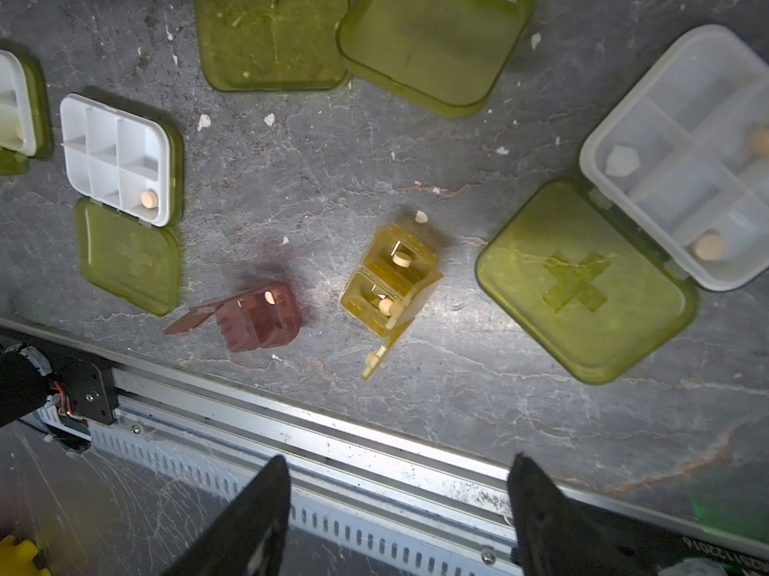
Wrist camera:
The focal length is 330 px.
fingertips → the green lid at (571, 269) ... 14.1 cm
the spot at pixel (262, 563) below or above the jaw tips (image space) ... below
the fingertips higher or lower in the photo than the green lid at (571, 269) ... lower
